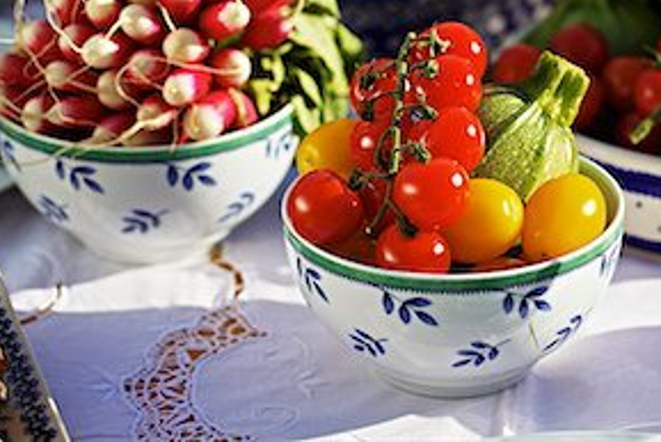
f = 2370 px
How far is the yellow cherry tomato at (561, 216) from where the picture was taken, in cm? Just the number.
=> 94.9
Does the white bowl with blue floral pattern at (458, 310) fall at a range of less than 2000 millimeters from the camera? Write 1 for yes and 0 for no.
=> 1
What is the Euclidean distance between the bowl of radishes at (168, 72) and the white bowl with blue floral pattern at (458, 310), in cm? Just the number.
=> 19.4
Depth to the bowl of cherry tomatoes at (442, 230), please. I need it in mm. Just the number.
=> 949
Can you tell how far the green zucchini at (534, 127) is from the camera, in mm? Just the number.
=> 985
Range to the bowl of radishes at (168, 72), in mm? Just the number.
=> 1049
